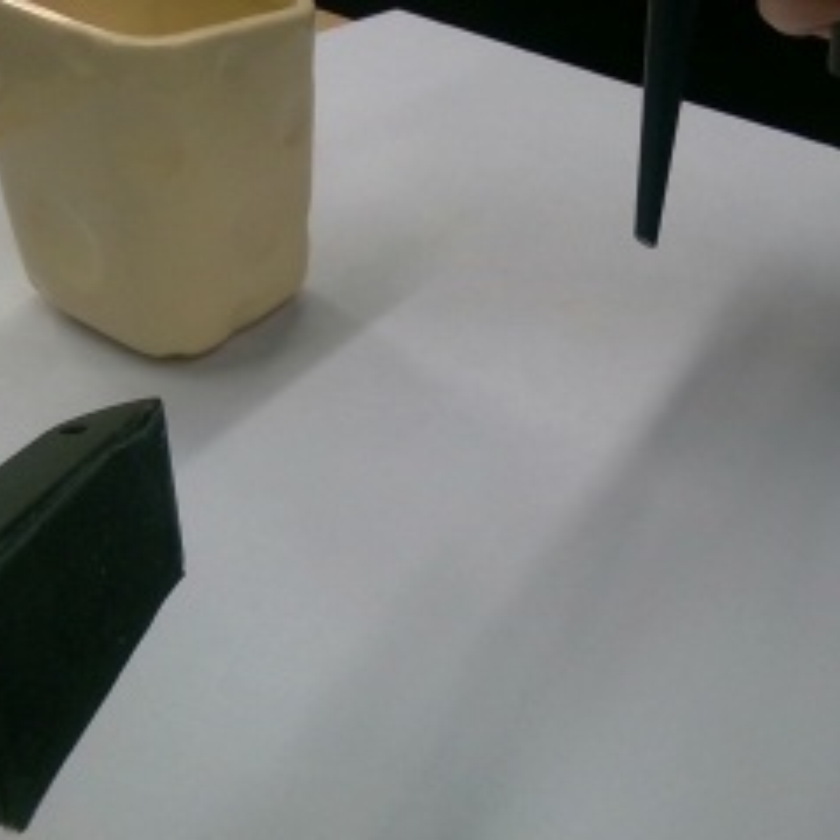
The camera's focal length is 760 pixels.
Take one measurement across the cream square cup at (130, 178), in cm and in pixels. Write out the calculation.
Actual size ≈ 9.8 cm
Endpoints: (1, 178), (309, 178)
Size in the image = 309 - 1 = 308 px
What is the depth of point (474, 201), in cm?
40.0
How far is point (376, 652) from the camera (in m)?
0.20
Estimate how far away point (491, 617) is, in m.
0.21
